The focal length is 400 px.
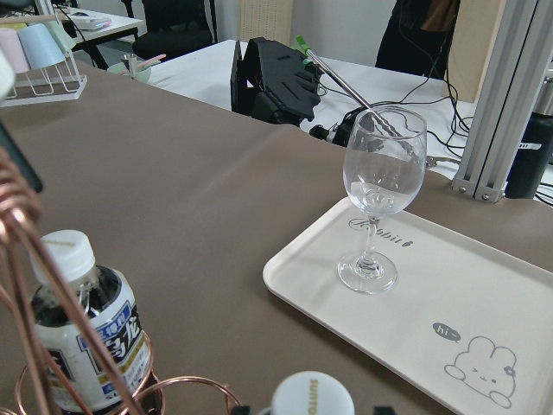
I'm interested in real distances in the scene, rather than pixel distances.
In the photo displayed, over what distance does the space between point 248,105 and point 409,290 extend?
587mm

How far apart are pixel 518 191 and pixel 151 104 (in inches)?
29.87

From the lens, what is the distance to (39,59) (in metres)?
0.87

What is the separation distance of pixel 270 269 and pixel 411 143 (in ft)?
0.74

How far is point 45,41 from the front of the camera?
86.8 cm

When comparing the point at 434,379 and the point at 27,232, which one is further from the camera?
the point at 434,379

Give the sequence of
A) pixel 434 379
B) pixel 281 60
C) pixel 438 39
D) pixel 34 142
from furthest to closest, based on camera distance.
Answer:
pixel 438 39
pixel 281 60
pixel 34 142
pixel 434 379

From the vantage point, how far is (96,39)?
6.059 feet

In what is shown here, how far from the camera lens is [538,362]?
1.248 feet

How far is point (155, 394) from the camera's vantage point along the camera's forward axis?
0.30 m

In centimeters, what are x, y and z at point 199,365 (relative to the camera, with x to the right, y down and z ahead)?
(-7.7, 15.5, 39.0)

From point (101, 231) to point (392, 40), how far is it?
1.34m

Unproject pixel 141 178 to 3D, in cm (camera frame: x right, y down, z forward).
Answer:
(-22.4, -4.6, 65.7)

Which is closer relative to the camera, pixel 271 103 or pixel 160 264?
pixel 160 264

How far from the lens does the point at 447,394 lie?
35.9cm

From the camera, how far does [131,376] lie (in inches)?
10.15

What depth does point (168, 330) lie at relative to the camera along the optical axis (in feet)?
1.39

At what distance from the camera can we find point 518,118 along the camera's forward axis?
497mm

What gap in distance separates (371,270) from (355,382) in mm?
140

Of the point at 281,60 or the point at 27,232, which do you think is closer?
the point at 27,232

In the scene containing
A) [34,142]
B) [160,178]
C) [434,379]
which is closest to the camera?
[434,379]

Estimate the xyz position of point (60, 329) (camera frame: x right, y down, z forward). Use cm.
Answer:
(-12.3, 7.0, 22.5)

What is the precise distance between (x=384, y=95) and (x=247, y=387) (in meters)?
1.00
